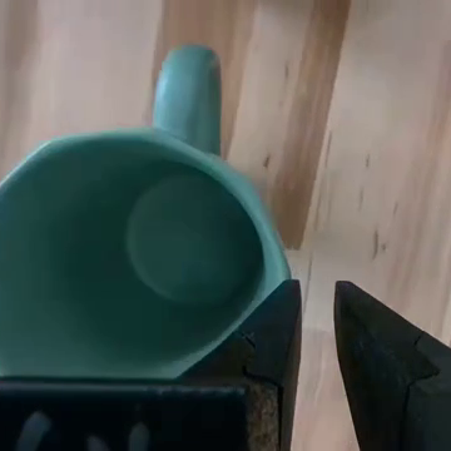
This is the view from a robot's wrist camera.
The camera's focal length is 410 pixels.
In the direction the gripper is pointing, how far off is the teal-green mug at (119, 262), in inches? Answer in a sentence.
Moving straight along its axis, the tool tip reaches the level of the teal-green mug at (119, 262) after 2.8 inches.
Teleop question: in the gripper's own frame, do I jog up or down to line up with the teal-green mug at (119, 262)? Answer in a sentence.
To aim directly at the teal-green mug at (119, 262), the end effector must shift, in its own frame, down.
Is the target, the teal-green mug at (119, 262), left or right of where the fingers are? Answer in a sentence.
With the gripper as reference, the teal-green mug at (119, 262) sits to the left.
